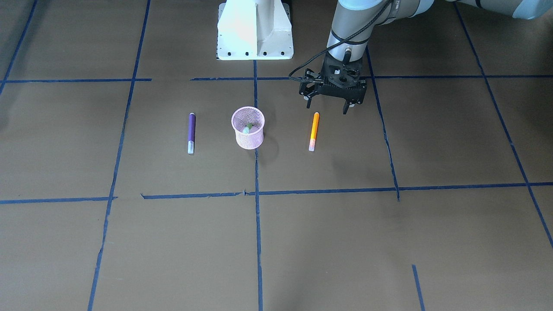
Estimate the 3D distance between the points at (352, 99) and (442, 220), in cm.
43.6
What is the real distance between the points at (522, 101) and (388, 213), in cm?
65.0
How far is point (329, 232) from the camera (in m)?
0.800
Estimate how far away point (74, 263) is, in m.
0.738
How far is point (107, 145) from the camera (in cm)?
87.6
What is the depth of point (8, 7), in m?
1.069
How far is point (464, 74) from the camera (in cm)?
104.8
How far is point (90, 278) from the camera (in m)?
0.728
